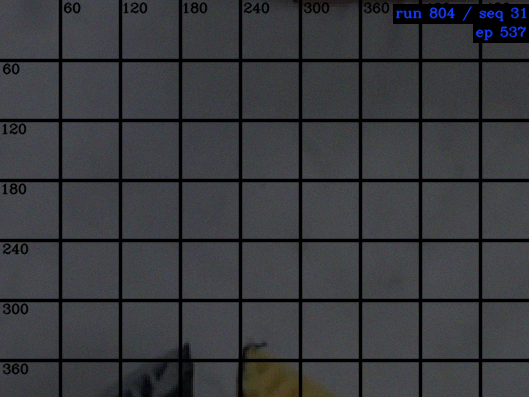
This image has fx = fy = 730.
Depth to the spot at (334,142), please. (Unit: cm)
17.7 cm
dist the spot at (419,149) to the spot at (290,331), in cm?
5.3 cm
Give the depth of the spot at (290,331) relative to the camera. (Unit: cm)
15.7 cm
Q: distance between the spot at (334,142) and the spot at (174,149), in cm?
3.9 cm
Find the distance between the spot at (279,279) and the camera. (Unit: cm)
16.3 cm
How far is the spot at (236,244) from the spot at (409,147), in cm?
4.6 cm
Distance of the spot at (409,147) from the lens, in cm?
17.4 cm
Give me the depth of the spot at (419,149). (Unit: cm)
17.3 cm
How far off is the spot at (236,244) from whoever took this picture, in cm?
16.8 cm
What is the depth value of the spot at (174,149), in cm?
18.1 cm
